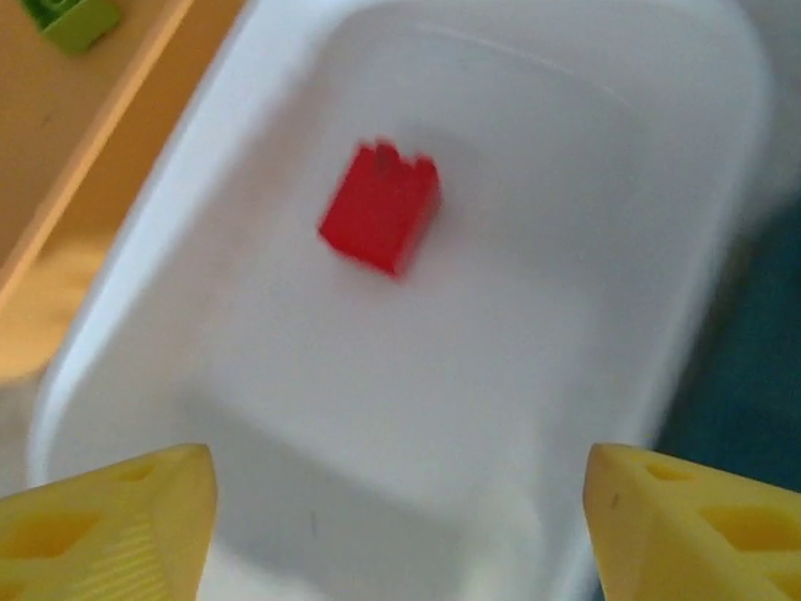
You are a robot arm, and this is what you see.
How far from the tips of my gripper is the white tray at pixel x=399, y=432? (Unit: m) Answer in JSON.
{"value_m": 0.130}
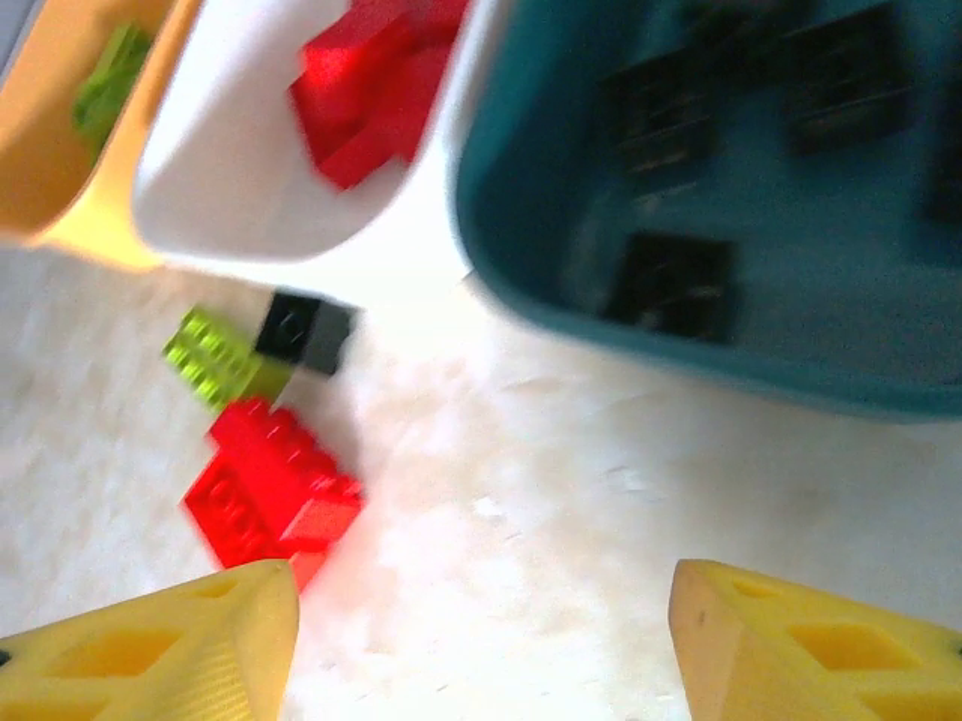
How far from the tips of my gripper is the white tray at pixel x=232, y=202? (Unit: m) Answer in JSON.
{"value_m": 0.259}
